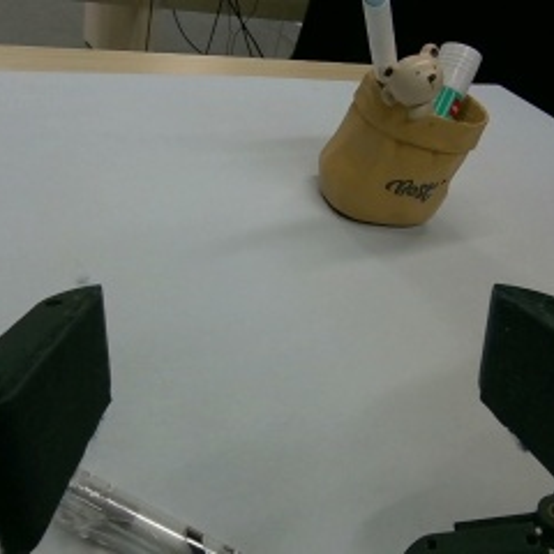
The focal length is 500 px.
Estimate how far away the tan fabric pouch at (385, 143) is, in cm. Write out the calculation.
True span ≈ 7.2 cm
Opposite edges: (344, 120), (449, 179)
Span in the image = √((449 - 344)² + (179 - 120)²) = 120 px
Distance from the camera = focal length · true span / span in the image = 500 · 7.2 / 120 = 30.0 cm
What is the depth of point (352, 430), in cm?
20.3
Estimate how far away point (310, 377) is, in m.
0.22
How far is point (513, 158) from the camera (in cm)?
47.5
